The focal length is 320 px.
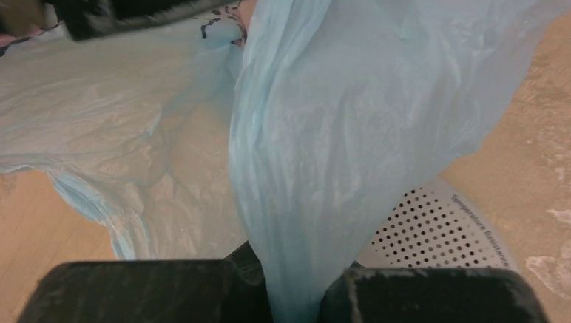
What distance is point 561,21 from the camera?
0.23 m

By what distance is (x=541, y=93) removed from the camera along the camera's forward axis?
0.733 ft

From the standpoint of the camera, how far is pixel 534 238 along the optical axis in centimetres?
21.3

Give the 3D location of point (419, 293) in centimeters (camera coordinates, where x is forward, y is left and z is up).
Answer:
(3.2, -1.3, -1.3)

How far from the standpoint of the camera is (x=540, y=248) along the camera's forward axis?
0.694 feet

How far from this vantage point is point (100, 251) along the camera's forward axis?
12.61 inches

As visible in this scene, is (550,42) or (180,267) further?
(550,42)

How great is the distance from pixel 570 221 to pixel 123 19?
275 millimetres

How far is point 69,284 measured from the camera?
0.03 m

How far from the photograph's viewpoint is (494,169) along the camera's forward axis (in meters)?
0.23

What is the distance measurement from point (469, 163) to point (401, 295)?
235mm

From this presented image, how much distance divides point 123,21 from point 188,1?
1.8cm

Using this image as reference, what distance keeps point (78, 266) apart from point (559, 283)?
27.5cm

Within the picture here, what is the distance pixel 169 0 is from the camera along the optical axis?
8.3 cm

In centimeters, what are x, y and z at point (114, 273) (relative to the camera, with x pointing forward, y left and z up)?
(3.4, 1.8, -1.2)

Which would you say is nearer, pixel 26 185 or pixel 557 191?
pixel 557 191

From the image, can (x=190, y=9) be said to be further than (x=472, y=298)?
Yes
